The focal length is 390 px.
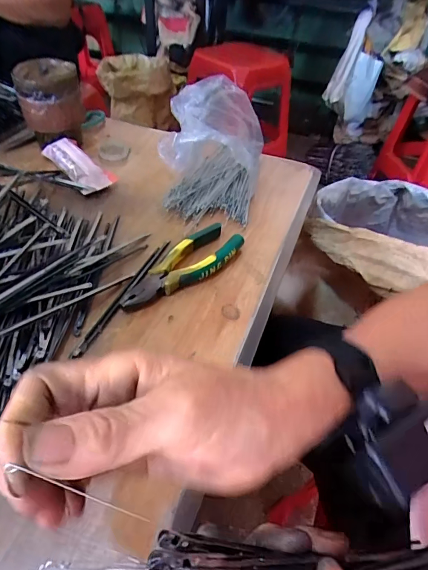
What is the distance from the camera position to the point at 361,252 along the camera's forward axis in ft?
1.888

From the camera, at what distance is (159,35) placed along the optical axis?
2.087 metres

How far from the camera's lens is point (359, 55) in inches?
75.16

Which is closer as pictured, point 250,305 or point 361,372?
point 361,372

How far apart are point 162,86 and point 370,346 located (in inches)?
74.66

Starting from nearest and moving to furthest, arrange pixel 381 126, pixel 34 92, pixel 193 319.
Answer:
pixel 193 319
pixel 34 92
pixel 381 126

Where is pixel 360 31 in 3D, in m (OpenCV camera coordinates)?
(0.737, -1.274, 1.952)

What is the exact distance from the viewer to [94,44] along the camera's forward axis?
2.197m

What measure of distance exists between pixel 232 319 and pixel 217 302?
25 mm

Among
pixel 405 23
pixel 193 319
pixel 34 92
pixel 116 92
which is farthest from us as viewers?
pixel 405 23

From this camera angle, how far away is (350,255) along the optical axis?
582 millimetres

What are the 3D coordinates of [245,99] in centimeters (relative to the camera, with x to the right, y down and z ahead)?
(4.7, -27.6, 57.8)

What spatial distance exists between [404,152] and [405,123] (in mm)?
233

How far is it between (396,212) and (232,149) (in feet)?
1.631

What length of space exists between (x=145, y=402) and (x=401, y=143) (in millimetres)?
2163

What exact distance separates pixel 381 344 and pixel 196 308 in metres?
0.186

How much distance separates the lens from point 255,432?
0.163 meters

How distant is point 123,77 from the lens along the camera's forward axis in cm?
156.3

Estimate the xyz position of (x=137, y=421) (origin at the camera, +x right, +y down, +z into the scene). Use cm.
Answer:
(-2.9, 5.1, 14.5)

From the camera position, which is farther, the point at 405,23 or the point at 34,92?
the point at 405,23

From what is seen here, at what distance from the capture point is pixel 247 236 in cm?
47.0

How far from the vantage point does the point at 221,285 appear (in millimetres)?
406

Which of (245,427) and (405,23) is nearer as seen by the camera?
(245,427)
